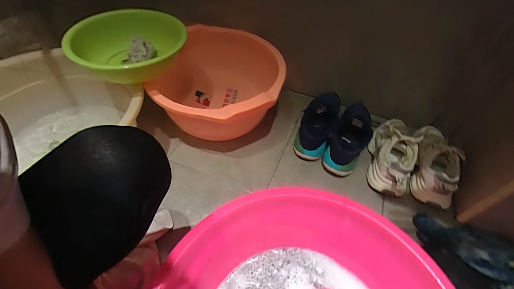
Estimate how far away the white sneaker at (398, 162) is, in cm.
73.8
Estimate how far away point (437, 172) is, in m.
0.674
